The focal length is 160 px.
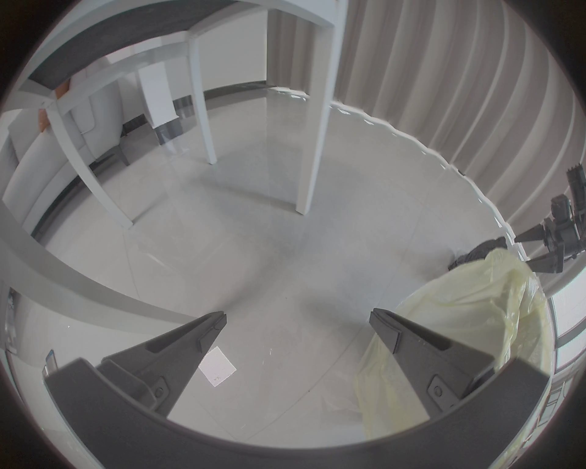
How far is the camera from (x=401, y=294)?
0.295 m

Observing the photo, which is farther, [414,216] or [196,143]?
[196,143]

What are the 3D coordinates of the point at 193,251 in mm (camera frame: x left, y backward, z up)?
(220, -311, -34)

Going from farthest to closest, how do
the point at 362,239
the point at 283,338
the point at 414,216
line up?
1. the point at 414,216
2. the point at 362,239
3. the point at 283,338

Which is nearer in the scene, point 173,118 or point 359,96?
point 173,118

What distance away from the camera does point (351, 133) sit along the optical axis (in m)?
0.727

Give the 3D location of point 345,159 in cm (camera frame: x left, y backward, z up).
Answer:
(-19.9, -55.7, 29.2)

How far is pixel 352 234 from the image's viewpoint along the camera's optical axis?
0.368 meters

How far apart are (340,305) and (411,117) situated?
1.257 metres

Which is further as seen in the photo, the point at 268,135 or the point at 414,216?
the point at 268,135

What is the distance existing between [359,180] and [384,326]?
509 mm

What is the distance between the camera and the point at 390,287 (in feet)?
0.994

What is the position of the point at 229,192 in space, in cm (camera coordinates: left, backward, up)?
(17.6, -41.1, 11.8)

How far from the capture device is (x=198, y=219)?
0.355 metres

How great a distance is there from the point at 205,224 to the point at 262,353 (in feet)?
0.996

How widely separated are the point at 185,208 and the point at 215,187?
10.5cm

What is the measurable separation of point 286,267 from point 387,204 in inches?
14.52

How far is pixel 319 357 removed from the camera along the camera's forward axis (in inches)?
8.94

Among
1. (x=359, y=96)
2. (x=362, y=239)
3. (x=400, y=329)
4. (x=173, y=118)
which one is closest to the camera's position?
(x=400, y=329)

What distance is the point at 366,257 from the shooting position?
0.339 m

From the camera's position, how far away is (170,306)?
0.244 metres

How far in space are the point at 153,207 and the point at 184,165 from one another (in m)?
0.202

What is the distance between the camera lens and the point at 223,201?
0.392 metres
